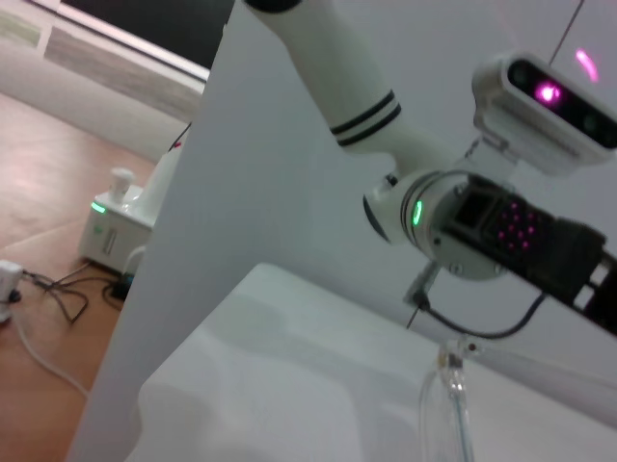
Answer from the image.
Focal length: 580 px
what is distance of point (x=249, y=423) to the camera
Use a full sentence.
Seen from the camera, point (x=249, y=423) lies at a depth of 45.0 cm.
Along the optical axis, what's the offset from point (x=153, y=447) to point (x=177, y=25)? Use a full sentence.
The difference in camera distance, point (x=177, y=25) minus point (x=153, y=447), is 434.5 cm.
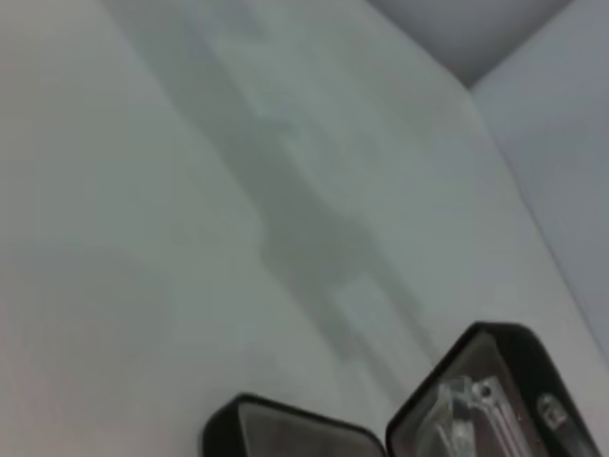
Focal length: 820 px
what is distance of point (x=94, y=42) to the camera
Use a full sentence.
Seen from the camera, point (x=94, y=42) lies at a depth of 33.8 cm.
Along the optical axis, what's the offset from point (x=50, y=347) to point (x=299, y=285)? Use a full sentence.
The difference in camera distance, point (x=299, y=285) minus point (x=50, y=347), is 11.7 cm.
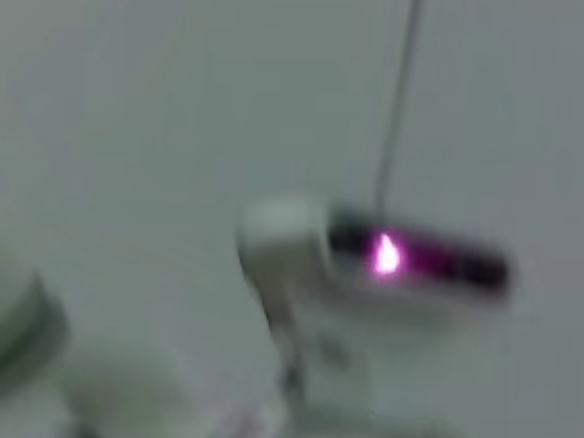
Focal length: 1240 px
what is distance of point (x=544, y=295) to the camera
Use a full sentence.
Seen from the camera, point (x=544, y=295) lies at a depth of 75.2 cm.
